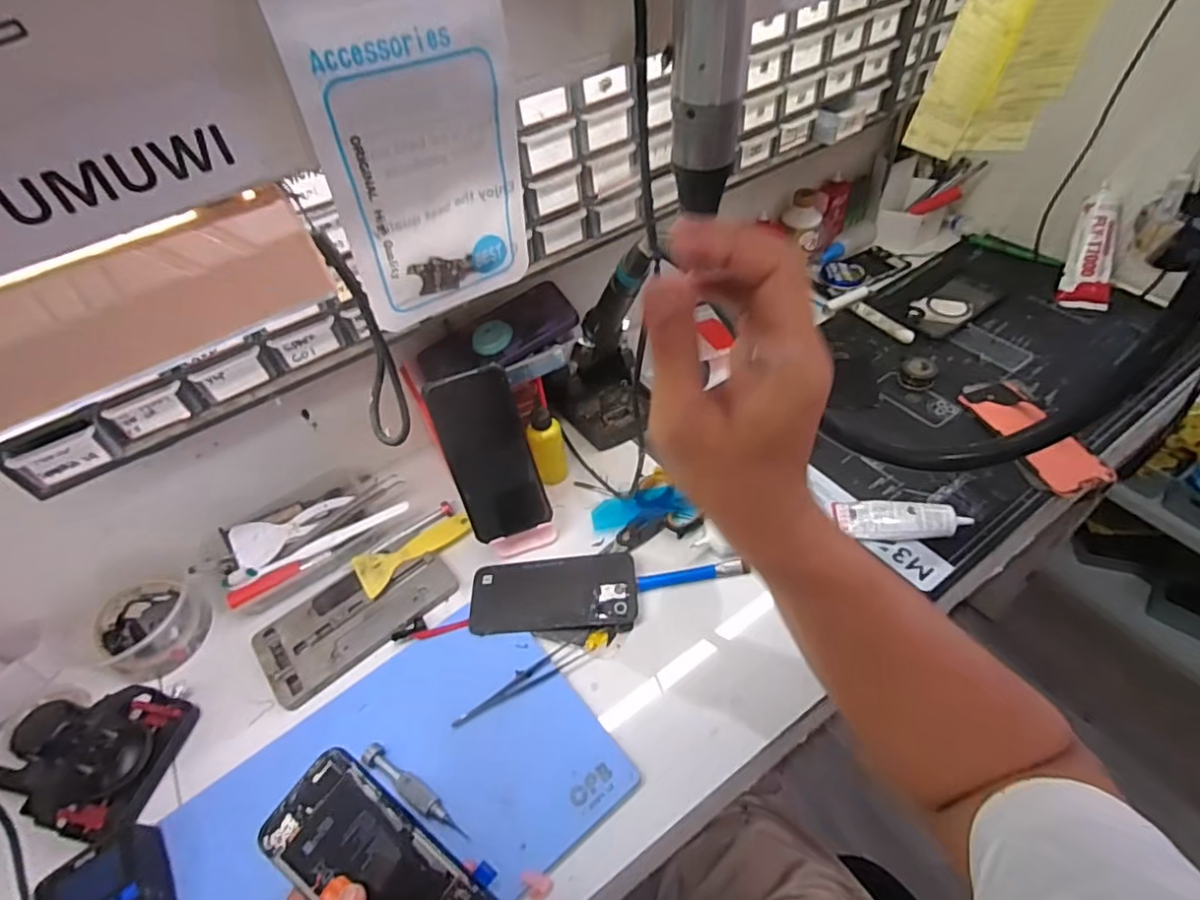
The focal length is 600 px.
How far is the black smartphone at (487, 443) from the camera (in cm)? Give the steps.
Opposite edges: (460, 373), (517, 535)
True span parallel to the image plane ≈ 16.2 cm
Span in pixels = √((517 − 460)² + (535 − 373)²) = 172 px
Distance = focal length × true span / span in pixels = 600 × 16.2 / 172 = 56.5 cm
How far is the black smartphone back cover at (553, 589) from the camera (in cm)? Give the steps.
Opposite edges: (470, 597), (638, 591)
True span parallel to the image plane ≈ 16.1 cm
Span in pixels = √((638 − 470)² + (597 − 591)²) = 168 px
Distance = focal length × true span / span in pixels = 600 × 16.1 / 168 = 57.5 cm
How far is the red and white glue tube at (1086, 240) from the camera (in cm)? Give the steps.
Opposite edges: (1103, 184), (1088, 310)
True span parallel to the image plane ≈ 16.4 cm
Span in pixels = √((1103 − 1088)² + (310 − 184)²) = 127 px
Distance = focal length × true span / span in pixels = 600 × 16.4 / 127 = 77.5 cm
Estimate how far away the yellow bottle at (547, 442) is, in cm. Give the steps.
Opposite edges: (536, 409), (560, 483)
True span parallel to the image plane ≈ 8.5 cm
Span in pixels = √((560 − 536)² + (483 − 409)²) = 78 px
Distance = focal length × true span / span in pixels = 600 × 8.5 / 78 = 65.4 cm
